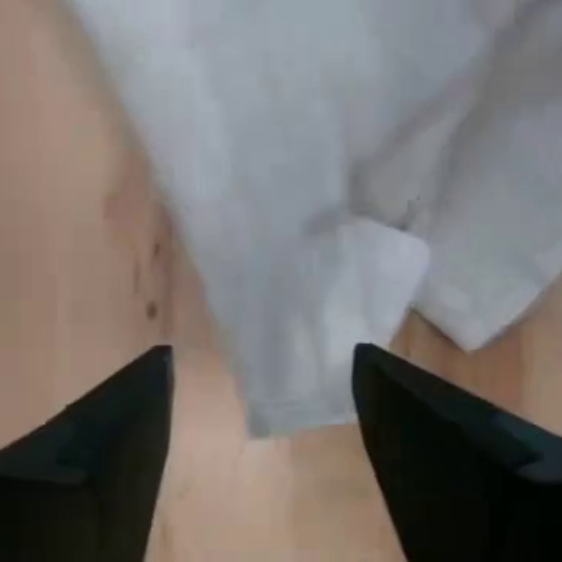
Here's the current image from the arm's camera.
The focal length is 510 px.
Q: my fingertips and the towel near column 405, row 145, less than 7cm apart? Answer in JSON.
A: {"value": false}
